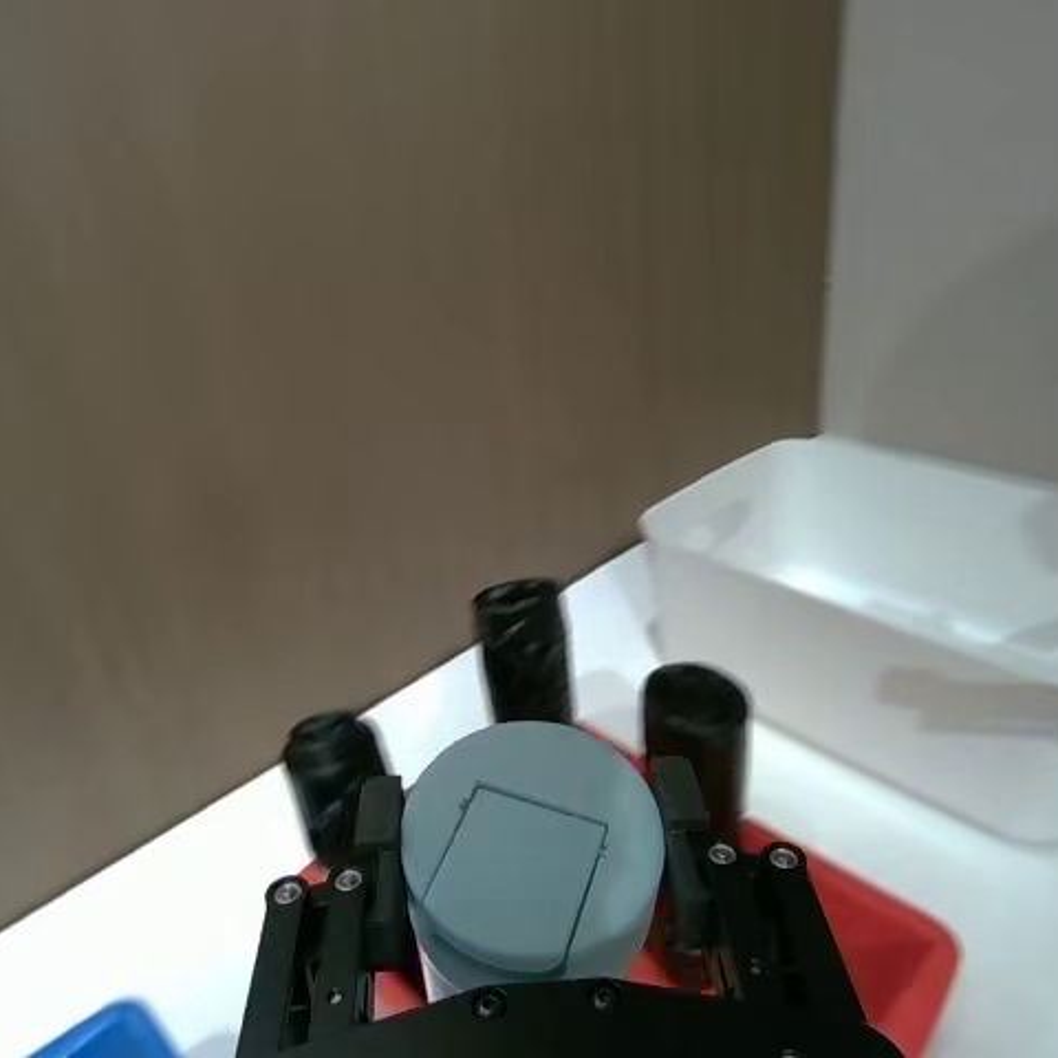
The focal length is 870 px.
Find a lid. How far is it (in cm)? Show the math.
Position in the image: (519, 856)
Edge pixels: (404, 867), (663, 837)
Size in pixels = √((663 − 404)² + (867 − 837)²) = 261 px
Physical size ≈ 4.9 cm
Depth = focal length × physical size ÷ size in pixels = 870 × 4.9 ÷ 261 = 16.3 cm
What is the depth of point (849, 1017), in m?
0.14
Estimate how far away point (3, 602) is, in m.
0.45
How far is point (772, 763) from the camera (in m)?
0.54
